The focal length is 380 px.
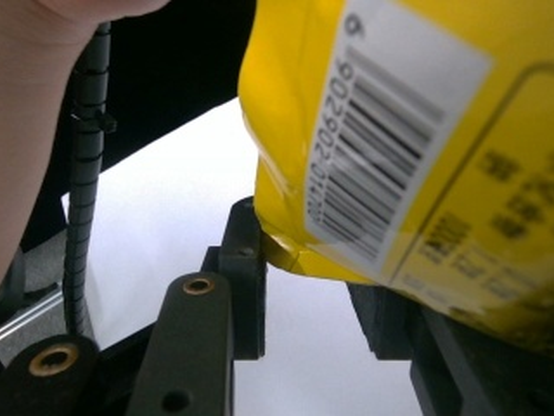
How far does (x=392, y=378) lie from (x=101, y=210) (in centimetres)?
28.1

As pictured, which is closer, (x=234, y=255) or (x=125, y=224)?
(x=234, y=255)

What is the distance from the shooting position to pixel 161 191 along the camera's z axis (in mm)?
341

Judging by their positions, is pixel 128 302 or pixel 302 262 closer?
pixel 302 262

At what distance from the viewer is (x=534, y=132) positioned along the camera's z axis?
0.04m

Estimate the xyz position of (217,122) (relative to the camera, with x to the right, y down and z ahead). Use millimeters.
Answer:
(-61, -88, 386)

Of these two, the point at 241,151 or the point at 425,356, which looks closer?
the point at 425,356

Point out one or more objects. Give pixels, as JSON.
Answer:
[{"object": "bag", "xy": [445, 130]}]

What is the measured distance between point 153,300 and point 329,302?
0.417ft

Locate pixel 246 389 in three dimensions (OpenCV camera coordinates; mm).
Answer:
(-17, 104, 215)

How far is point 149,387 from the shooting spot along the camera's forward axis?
5.1 centimetres

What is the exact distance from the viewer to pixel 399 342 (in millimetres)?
83

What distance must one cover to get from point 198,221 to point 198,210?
0.01 metres

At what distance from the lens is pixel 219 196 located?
318 mm

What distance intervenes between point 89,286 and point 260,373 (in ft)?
0.53

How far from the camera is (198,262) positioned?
0.921 ft

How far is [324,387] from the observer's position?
205 mm

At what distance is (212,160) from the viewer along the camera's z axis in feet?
1.15
